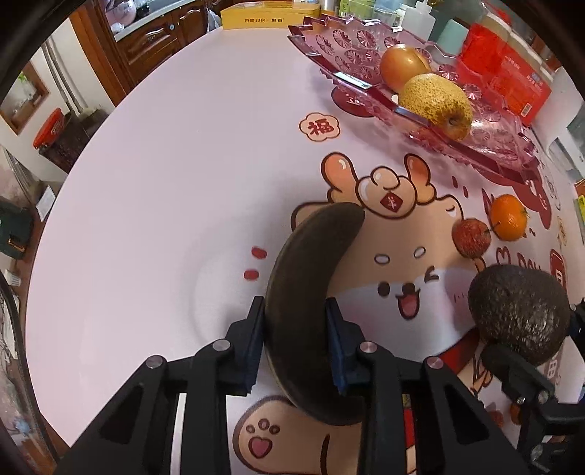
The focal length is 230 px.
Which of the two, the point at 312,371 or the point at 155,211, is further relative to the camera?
the point at 155,211

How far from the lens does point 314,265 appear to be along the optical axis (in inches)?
4.36

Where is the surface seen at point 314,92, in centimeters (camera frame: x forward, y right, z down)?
(19.1, 2.4, -16.1)

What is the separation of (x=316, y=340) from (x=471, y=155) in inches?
5.15

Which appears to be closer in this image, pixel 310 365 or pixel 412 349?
pixel 310 365

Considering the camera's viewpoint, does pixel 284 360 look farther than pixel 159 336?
No

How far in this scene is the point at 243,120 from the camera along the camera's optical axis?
17.4cm

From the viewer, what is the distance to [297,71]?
205 mm

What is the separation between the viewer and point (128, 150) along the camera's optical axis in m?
0.17

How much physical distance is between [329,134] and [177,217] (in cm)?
13.8

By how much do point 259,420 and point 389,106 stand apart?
0.642 feet

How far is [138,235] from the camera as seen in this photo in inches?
5.52

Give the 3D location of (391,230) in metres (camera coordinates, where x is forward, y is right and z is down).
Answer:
(0.147, 0.070, -0.013)

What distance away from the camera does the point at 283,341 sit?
0.313 ft

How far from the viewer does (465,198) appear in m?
0.16

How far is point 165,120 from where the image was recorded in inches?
6.99

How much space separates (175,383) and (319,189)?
5.61 inches
